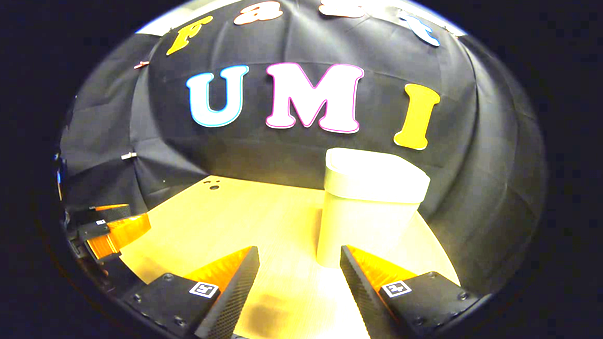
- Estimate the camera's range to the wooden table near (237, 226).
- 504 mm
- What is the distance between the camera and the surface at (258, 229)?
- 498 mm
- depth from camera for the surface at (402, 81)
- 450 mm
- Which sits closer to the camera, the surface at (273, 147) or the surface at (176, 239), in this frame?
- the surface at (176, 239)
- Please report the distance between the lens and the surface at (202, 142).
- 721 mm
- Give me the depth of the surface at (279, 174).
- 786 mm
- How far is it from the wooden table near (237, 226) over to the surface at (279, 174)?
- 359 mm
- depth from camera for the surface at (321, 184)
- 768 mm
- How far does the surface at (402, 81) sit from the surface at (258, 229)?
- 800 mm
